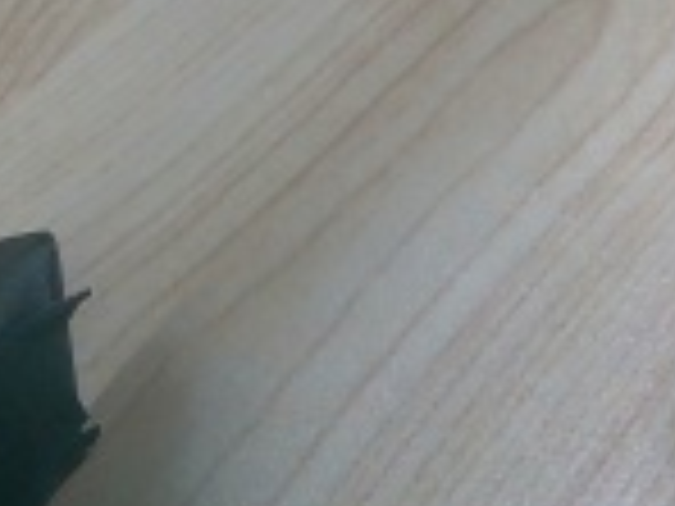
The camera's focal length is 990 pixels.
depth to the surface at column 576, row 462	0.103 meters.
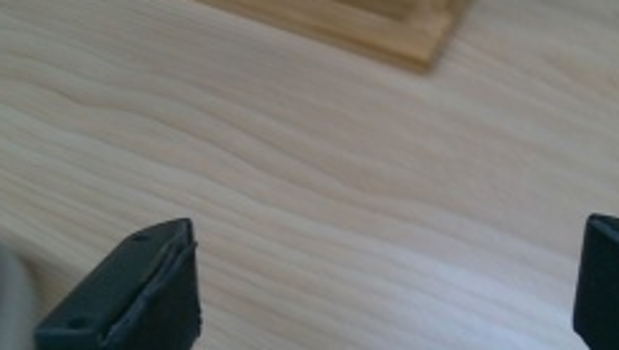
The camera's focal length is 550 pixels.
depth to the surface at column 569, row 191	0.212 meters.
